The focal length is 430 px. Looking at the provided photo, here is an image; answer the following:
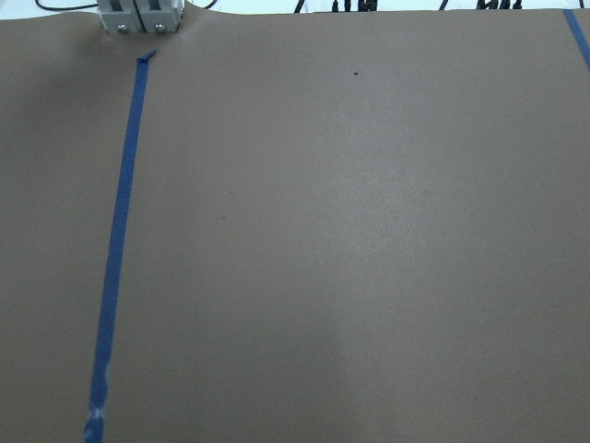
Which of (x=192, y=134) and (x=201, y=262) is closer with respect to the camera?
(x=201, y=262)

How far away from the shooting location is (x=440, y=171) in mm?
333

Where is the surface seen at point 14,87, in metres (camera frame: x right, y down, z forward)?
(-0.240, -0.113, 0.361)

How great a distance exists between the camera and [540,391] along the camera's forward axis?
0.859ft

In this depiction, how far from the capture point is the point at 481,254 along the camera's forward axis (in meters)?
0.30

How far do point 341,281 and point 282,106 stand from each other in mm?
159

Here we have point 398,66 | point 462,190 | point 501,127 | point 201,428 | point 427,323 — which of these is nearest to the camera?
point 201,428

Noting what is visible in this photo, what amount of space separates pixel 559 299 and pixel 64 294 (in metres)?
0.33

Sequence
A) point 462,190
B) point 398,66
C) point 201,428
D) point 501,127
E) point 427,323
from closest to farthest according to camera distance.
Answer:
point 201,428 < point 427,323 < point 462,190 < point 501,127 < point 398,66

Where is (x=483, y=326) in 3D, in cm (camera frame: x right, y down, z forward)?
(12.3, 7.0, 27.9)

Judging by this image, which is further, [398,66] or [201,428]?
[398,66]

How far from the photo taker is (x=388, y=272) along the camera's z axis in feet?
0.97

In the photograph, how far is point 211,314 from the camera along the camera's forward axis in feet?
0.92

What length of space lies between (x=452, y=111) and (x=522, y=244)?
0.412 feet

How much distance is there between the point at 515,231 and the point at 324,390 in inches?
7.08

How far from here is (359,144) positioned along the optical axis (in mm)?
343

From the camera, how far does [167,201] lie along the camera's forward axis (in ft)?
1.03

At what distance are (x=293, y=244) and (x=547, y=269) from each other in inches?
7.02

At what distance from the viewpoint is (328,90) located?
0.37 metres

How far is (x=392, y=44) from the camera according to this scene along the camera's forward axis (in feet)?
1.29

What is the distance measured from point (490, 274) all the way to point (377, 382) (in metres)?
0.11

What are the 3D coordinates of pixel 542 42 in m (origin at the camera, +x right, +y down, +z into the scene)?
(0.231, -0.166, 0.399)

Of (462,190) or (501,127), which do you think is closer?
(462,190)
